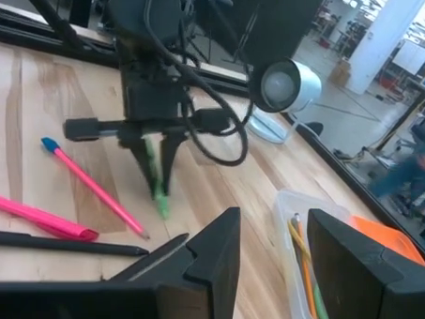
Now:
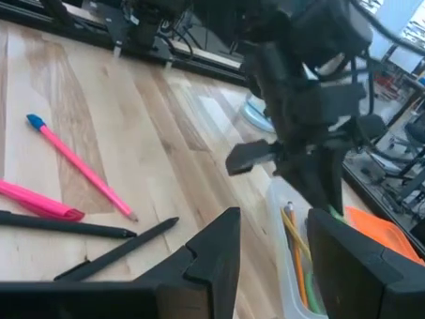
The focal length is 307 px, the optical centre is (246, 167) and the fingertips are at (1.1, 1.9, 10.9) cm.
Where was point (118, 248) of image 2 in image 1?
[132, 266]
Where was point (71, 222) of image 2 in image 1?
[87, 242]
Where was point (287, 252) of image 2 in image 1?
[295, 265]
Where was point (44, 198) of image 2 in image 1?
[60, 219]
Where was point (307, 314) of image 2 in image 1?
out of view
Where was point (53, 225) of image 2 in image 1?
[69, 246]
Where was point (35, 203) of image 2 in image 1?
[52, 224]
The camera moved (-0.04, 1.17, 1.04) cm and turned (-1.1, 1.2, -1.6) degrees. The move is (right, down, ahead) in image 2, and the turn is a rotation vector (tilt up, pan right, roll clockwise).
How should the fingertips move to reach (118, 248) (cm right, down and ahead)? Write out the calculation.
In image 1: (132, 266)
Lens distortion: small
With the camera's turn undone = (132, 266) rotated by (1.1, -1.2, 1.6) degrees = (123, 257)
Disparity in y = 257 - 248 = 9 px, too small to triangulate
Estimated depth ≈ 27.5 cm
Right of the camera = (x - centre x) * depth / focal length = (118 - 246) * 27.5 / 307 = -11.5 cm
Down from the camera = (y - centre y) * depth / focal length = (248 - 167) * 27.5 / 307 = 7.3 cm
From the fingertips = (right, down, depth) - fingertips = (-11.5, 7.3, 27.5) - (1.1, 1.9, 10.9) = (-12.6, 5.4, 16.6) cm
Between the fingers? no
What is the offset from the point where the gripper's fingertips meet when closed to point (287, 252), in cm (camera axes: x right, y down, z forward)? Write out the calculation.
In image 1: (295, 265)
Lens distortion: small
With the camera's turn undone = (295, 265) rotated by (1.1, -1.2, 1.6) degrees = (286, 259)
Disparity in y = 259 - 252 = 7 px, too small to triangulate
Estimated depth ≈ 33.9 cm
Right of the camera = (x - centre x) * depth / focal length = (287 - 246) * 33.9 / 307 = 4.5 cm
Down from the camera = (y - centre y) * depth / focal length = (252 - 167) * 33.9 / 307 = 9.4 cm
From the fingertips = (right, down, depth) - fingertips = (4.5, 9.4, 33.9) - (1.1, 1.9, 10.9) = (3.4, 7.5, 23.0) cm
Between the fingers? no
